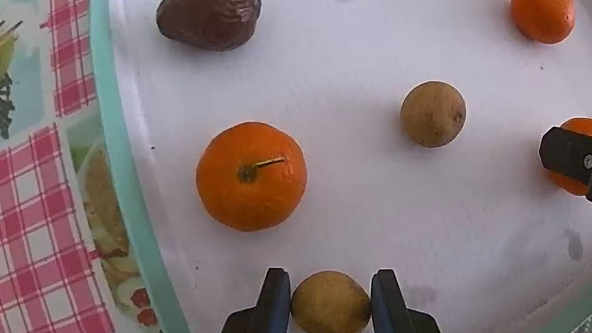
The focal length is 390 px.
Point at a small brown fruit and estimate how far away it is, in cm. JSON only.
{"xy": [432, 111], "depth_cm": 13.8}
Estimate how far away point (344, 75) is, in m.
0.161
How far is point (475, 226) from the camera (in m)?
0.153
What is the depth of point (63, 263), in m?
0.126
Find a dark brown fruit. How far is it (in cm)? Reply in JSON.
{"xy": [212, 12], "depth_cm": 13.3}
